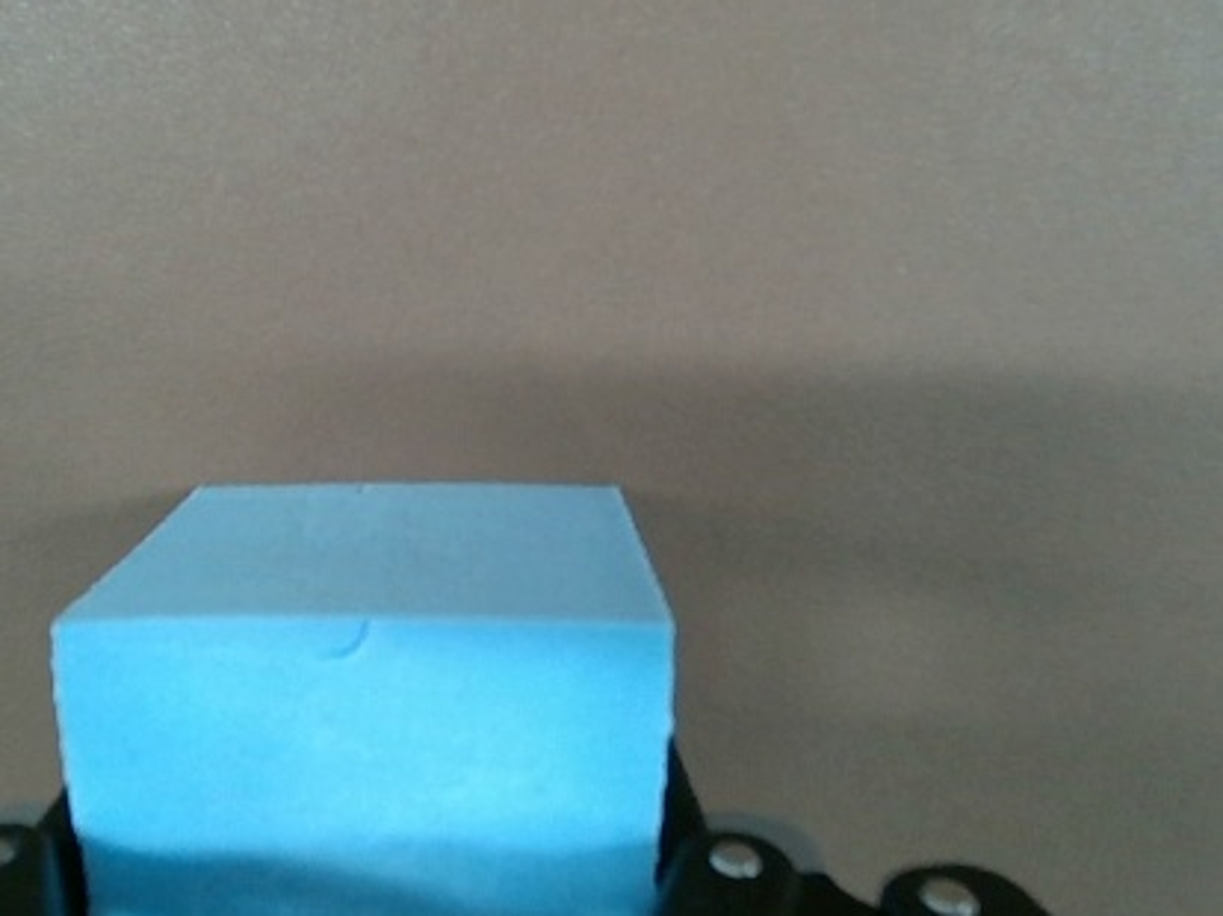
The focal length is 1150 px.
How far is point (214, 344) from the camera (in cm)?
16.3
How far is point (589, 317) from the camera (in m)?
0.163
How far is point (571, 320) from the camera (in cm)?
16.3
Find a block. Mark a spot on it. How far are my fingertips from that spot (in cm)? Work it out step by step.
Where the fingertips would meet: pixel (404, 748), depth: about 16.4 cm
Block: pixel (364, 713), depth: about 11.2 cm
Forward = object depth - fingertip depth = 11.2 - 16.4 = -5.2 cm
Right of the fingertips: about -0.1 cm
Down from the fingertips: about -2.2 cm
Distance = sqrt(forward^2 + right^2 + down^2) = sqrt((-5.2)^2 + (-0.1)^2 + (-2.2)^2) = 5.6 cm
